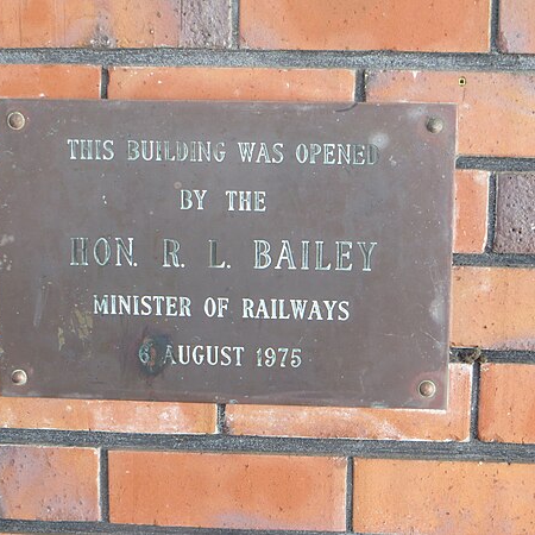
the brick at (232, 83) distance to camera: 966 mm.
depth at the weathered plaque surface at (225, 250): 966 mm.
point (226, 190) distance from viewpoint: 962 mm.
depth at point (189, 323): 975 mm.
camera range to point (178, 238): 967 mm.
point (402, 255) distance to camera: 959 mm.
